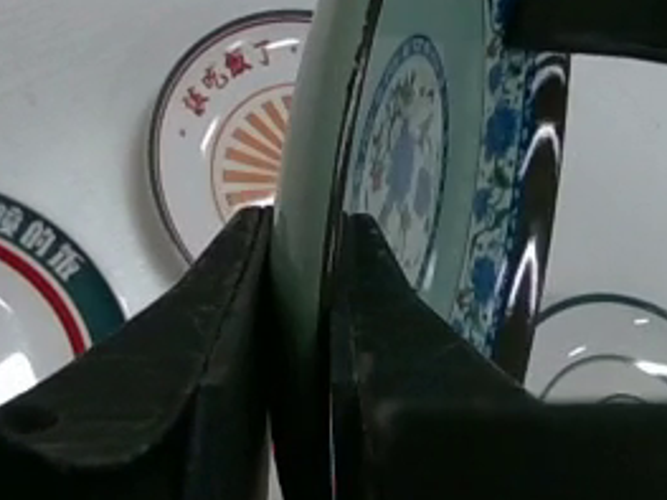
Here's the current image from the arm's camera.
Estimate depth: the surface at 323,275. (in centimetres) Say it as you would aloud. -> Eleven centimetres
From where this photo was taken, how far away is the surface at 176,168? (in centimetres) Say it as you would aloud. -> Forty-five centimetres
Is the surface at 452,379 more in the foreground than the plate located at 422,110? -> Yes
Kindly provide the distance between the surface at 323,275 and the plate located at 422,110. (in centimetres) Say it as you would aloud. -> Eight centimetres
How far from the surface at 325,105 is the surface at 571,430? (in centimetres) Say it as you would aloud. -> Eight centimetres
